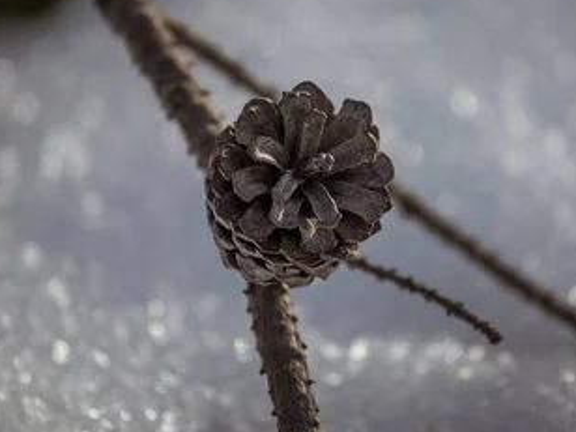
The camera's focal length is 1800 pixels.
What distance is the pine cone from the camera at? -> Approximately 33.4 cm
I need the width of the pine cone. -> Approximately 3.9 cm
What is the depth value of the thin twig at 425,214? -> Approximately 41.4 cm
